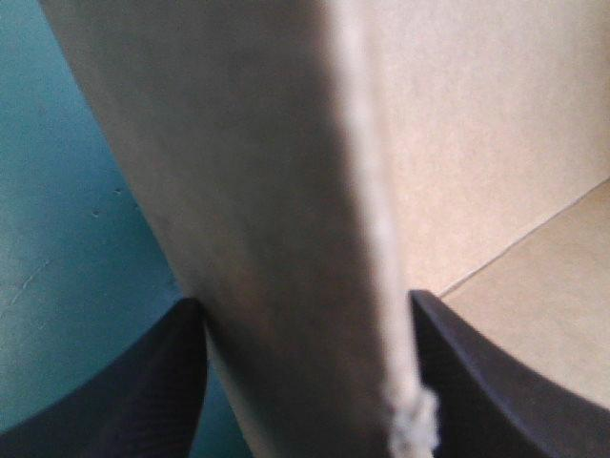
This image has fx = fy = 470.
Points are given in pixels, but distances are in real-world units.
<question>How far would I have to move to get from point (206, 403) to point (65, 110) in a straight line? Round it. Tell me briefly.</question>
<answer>Roughly 6 in.</answer>
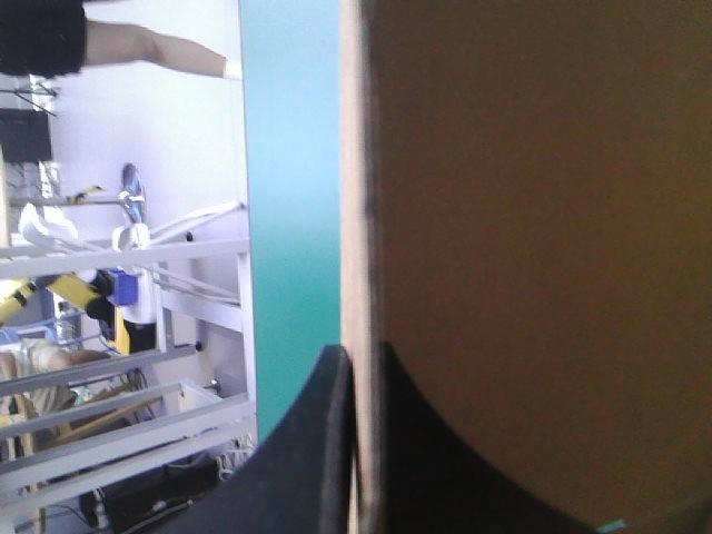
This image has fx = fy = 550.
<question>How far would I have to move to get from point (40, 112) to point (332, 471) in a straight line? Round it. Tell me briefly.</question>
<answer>Roughly 171 in.</answer>
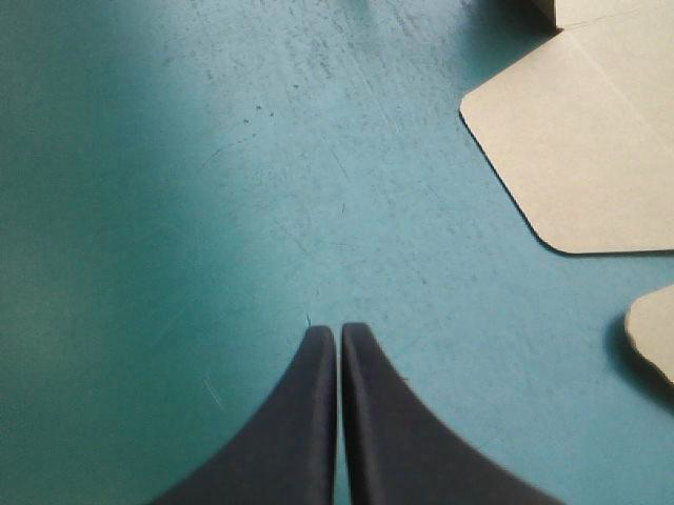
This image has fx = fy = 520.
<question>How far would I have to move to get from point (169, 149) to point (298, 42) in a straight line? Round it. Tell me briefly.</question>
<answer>Roughly 5 in.</answer>
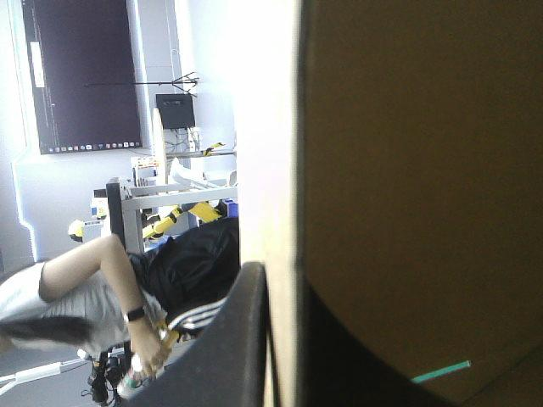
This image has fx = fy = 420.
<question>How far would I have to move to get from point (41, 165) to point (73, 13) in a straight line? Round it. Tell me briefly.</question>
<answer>Roughly 55 in.</answer>
